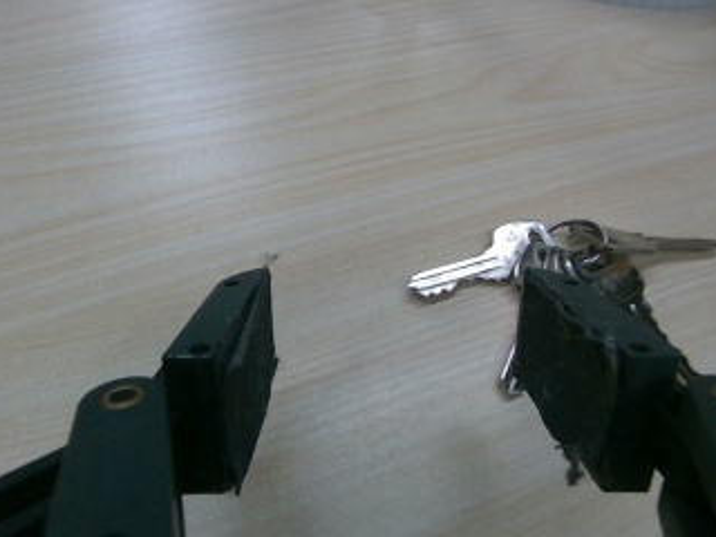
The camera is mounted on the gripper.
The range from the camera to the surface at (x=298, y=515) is 4.3 inches.
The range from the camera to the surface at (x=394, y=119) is 7.8 inches.
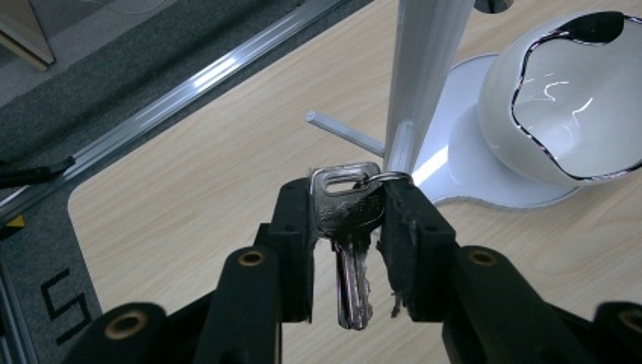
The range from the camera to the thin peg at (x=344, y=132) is 7.6 inches.
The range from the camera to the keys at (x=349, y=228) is 4.2 inches.
